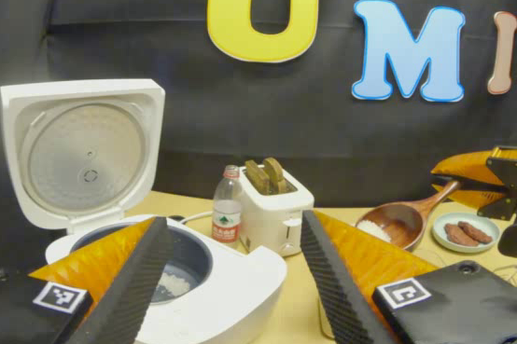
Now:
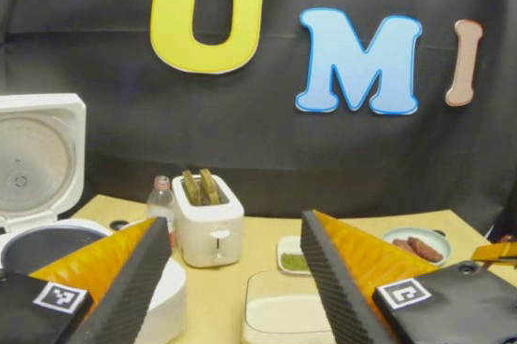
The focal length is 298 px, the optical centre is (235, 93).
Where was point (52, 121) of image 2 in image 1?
[130, 107]
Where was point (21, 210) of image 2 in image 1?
[87, 208]
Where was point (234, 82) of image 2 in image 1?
[292, 71]
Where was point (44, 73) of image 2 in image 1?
[91, 65]
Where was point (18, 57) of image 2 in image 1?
[62, 49]
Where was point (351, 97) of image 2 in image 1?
[404, 85]
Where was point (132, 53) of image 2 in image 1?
[185, 43]
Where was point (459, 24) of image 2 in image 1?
[497, 15]
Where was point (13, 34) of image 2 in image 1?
[56, 26]
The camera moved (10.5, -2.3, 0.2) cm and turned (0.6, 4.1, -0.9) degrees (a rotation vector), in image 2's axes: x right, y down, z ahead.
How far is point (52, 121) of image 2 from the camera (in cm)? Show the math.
Match in image 1: (130, 107)
Lens distortion: too large to triangulate
Depth by eye ≈ 41.1 cm
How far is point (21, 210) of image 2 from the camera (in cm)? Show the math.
Match in image 1: (87, 208)
Lens distortion: too large to triangulate
Depth by eye ≈ 39.6 cm
